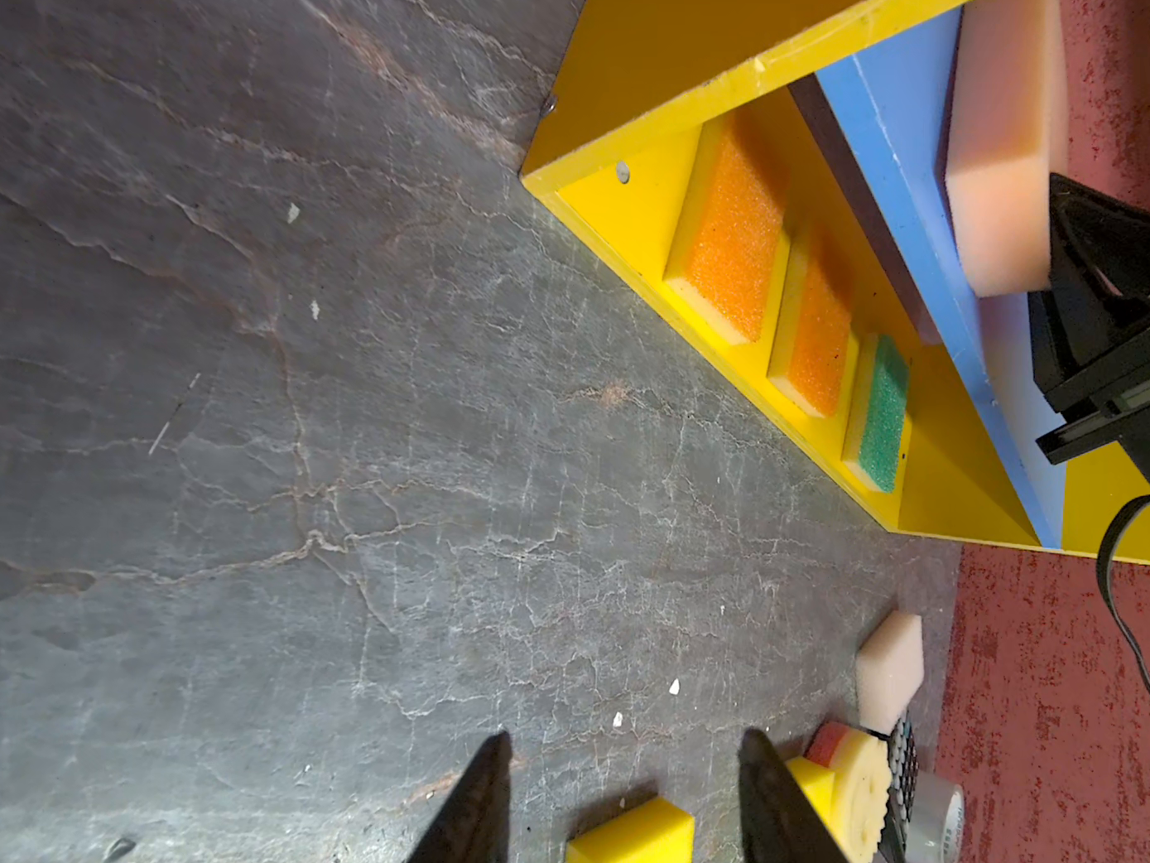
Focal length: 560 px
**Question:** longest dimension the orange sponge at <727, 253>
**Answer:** about 0.108 m

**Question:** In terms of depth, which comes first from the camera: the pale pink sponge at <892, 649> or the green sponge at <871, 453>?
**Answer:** the green sponge

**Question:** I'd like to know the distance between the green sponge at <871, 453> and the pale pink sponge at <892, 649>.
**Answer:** about 0.201 m

